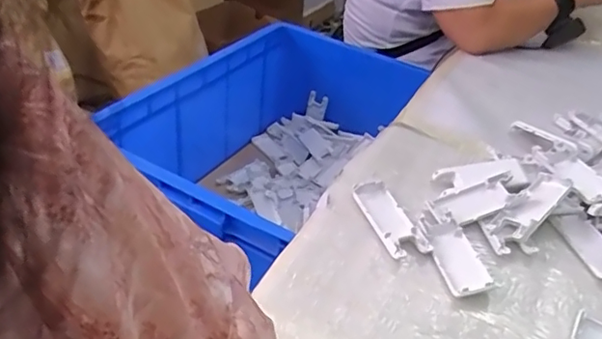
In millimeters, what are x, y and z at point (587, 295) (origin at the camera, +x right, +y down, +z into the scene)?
(261, 115, 507)

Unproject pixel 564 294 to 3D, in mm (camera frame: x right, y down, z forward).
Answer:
(243, 114, 511)

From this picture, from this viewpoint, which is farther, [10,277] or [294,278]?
[294,278]

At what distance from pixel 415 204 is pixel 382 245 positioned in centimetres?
6.7

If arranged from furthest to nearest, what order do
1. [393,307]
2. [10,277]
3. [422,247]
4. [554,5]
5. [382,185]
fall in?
[554,5]
[382,185]
[422,247]
[393,307]
[10,277]

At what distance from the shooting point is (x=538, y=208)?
0.568m

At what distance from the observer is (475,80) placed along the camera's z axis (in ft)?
2.817

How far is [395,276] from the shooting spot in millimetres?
513

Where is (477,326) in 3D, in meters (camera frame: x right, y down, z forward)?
(0.151, 0.135, 0.475)

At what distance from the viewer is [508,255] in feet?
1.808

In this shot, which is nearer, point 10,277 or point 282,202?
point 10,277

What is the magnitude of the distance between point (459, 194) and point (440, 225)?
6.2 centimetres

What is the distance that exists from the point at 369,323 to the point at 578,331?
0.580ft

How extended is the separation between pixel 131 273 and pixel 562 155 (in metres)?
0.568

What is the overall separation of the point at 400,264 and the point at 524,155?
0.245m

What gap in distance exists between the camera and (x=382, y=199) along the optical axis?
0.591m

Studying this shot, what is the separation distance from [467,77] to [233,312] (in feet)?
2.153

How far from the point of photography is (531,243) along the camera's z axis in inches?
21.53

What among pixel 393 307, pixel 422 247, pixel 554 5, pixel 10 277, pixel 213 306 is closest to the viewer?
pixel 10 277

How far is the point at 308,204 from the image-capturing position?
24.06 inches

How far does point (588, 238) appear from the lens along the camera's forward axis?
0.574m

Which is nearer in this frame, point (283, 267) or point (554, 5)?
point (283, 267)

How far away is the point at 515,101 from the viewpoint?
85.1 cm
